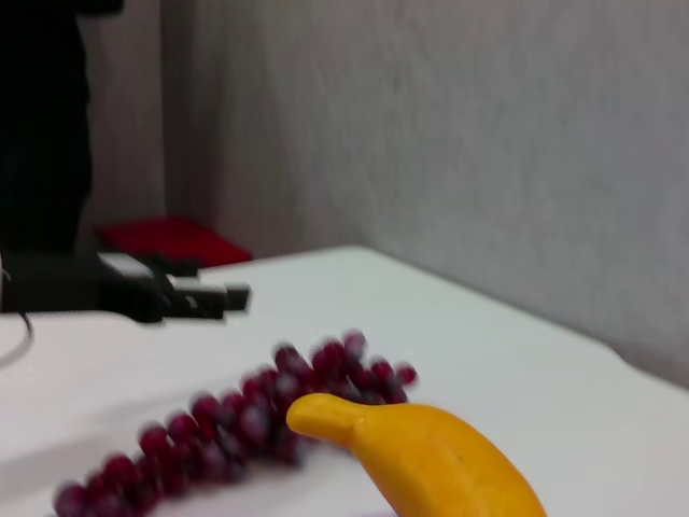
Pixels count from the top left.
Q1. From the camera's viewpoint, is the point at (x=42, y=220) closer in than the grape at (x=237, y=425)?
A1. no

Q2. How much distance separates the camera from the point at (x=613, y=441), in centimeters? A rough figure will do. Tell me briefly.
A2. Along the camera's viewing axis, the point at (x=613, y=441) is 49cm out.

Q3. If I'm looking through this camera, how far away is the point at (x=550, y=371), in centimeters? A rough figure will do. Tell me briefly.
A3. The point at (x=550, y=371) sits 59cm from the camera.

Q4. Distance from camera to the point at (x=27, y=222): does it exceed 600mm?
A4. yes

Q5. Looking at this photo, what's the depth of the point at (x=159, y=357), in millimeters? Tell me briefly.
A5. The point at (x=159, y=357) appears at a camera distance of 571mm.

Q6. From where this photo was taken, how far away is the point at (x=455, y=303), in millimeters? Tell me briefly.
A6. Along the camera's viewing axis, the point at (x=455, y=303) is 747mm out.

